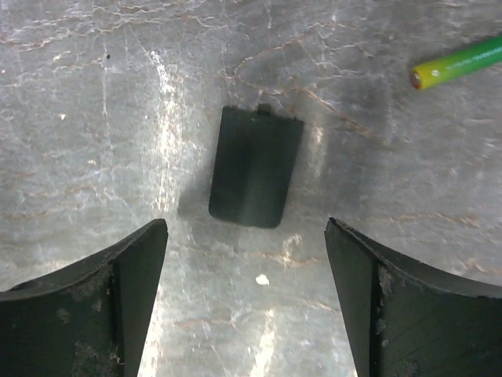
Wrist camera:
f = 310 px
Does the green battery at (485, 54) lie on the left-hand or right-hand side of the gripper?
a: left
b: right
b

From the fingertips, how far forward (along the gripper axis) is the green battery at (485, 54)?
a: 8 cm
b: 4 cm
b

